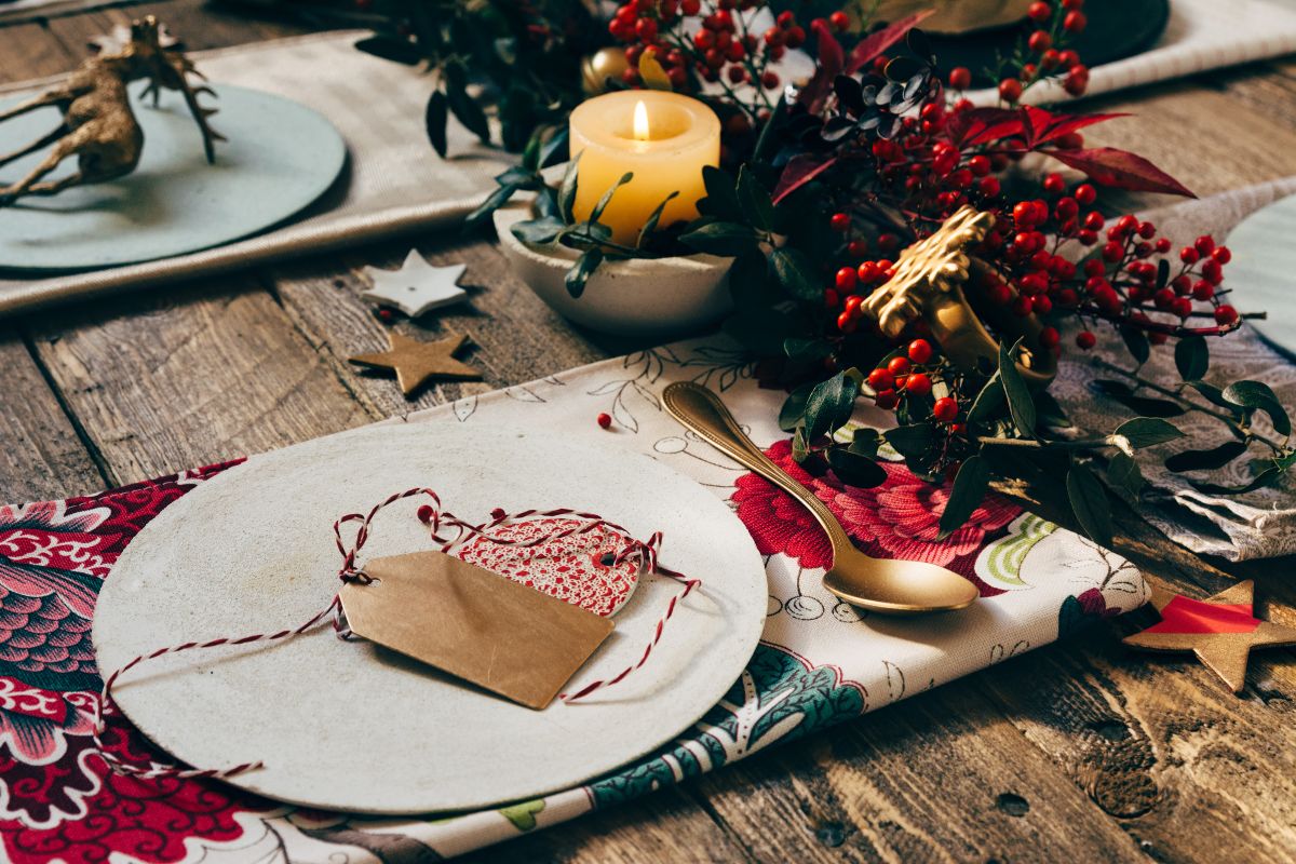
the round ceramic plate at pixel (x=383, y=693) vs the white ceramic candle holder closest - The round ceramic plate.
camera range to the gold spoon - 73 cm.
the kraft paper gift tag at pixel (x=474, y=624) distance from the gold spoon at pixel (x=847, y=557) - 16 cm.
the point at (x=935, y=741) to the round ceramic plate at pixel (x=383, y=693) straight line - 21 cm.
